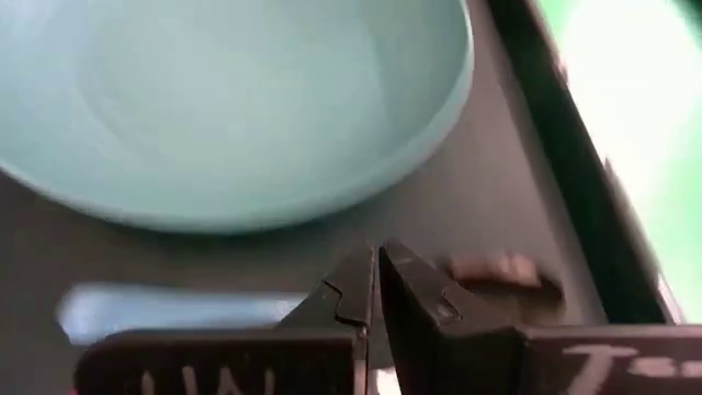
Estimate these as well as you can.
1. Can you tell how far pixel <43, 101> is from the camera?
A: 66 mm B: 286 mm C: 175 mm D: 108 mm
C
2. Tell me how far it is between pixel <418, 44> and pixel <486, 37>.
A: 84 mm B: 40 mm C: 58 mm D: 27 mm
A
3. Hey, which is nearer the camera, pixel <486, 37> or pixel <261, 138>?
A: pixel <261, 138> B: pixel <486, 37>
A
